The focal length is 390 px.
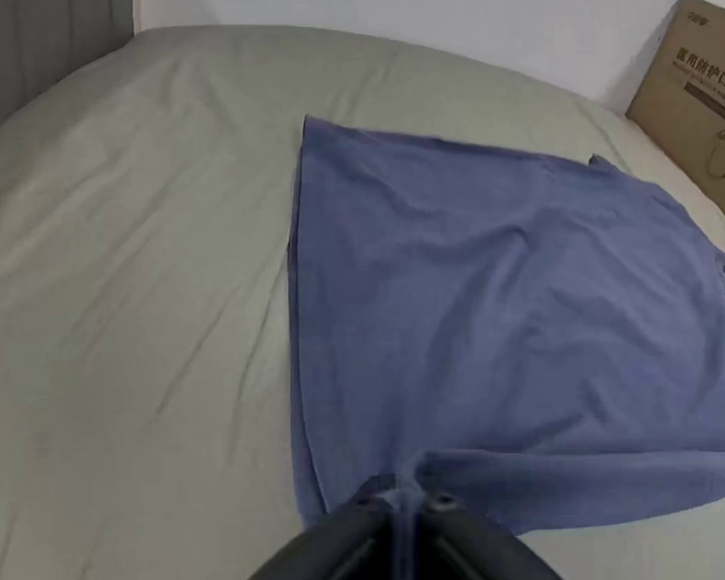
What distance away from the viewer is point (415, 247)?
1.054ft

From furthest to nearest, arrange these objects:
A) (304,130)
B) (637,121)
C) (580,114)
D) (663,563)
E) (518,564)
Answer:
(637,121) > (580,114) > (304,130) > (663,563) > (518,564)

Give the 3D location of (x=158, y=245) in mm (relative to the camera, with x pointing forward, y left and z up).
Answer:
(290, 164, 38)

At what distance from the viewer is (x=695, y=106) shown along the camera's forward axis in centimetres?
74.3

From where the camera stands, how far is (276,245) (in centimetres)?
30.6

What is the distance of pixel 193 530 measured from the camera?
0.17m

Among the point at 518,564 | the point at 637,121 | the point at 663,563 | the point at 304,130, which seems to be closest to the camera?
the point at 518,564

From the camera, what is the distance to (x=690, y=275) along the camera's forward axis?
377 millimetres

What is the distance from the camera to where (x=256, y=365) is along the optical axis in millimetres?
236

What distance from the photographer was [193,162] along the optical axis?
1.220 ft

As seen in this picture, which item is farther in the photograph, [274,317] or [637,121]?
[637,121]

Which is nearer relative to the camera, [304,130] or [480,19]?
[304,130]

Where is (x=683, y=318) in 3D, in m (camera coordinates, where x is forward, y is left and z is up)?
(0.322, -0.341, -0.025)

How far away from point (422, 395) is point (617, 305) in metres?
0.22

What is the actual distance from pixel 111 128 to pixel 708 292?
780 mm

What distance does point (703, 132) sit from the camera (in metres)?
0.72

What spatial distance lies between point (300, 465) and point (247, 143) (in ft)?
1.13

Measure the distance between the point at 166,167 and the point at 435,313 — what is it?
30.4 centimetres

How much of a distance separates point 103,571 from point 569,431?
296 millimetres

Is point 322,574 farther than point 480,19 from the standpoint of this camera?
No

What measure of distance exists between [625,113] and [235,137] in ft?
4.18

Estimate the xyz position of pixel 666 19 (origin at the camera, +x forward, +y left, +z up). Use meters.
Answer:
(0.778, -0.908, 0.878)

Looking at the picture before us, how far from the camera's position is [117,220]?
0.30m
